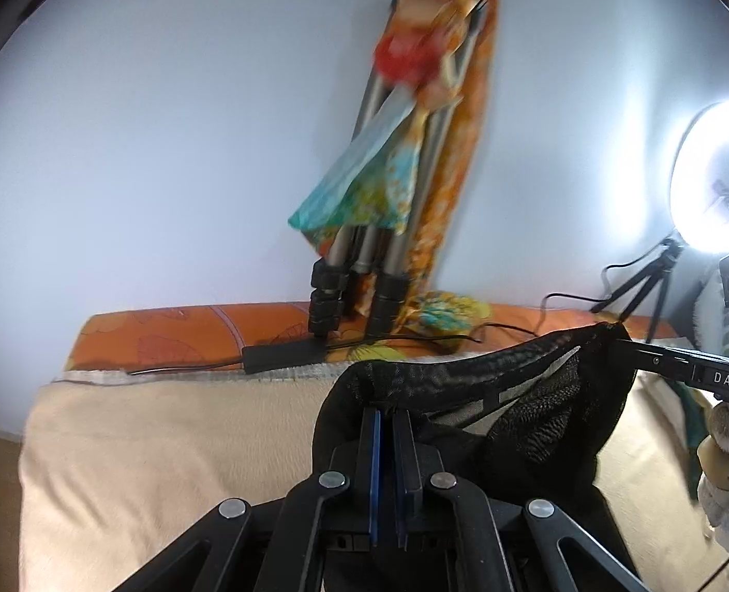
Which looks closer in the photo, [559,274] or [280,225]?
[280,225]

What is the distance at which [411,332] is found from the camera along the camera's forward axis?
0.946 feet

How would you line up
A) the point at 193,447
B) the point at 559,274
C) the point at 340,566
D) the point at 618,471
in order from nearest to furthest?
the point at 340,566, the point at 193,447, the point at 618,471, the point at 559,274

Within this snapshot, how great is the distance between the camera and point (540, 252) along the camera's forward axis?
1.076ft

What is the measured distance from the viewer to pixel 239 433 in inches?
6.94

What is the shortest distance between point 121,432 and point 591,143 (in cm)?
47.9

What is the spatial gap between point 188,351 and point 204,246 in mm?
89

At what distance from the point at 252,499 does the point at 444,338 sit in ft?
0.696

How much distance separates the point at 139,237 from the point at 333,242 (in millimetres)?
172

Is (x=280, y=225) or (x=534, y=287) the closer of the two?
(x=280, y=225)

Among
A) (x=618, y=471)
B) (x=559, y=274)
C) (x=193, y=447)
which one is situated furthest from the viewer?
(x=559, y=274)

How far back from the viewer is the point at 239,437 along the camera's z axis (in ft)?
0.572

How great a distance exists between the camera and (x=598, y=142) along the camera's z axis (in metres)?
0.244

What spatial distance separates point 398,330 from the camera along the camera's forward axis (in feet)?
0.943

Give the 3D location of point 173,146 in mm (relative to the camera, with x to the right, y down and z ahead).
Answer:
(-142, -116, 189)

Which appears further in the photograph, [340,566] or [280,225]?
[280,225]

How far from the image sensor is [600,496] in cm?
16.3

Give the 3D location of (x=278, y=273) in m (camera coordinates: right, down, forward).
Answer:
(-0.077, -0.021, 0.280)

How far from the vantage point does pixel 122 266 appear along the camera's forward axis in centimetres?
22.9

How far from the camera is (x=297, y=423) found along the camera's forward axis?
19.2cm

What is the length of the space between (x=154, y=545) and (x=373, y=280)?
24.6 centimetres

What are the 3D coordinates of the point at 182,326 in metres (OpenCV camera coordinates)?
(-0.161, 0.022, 0.249)

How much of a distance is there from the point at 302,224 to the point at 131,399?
17.1cm
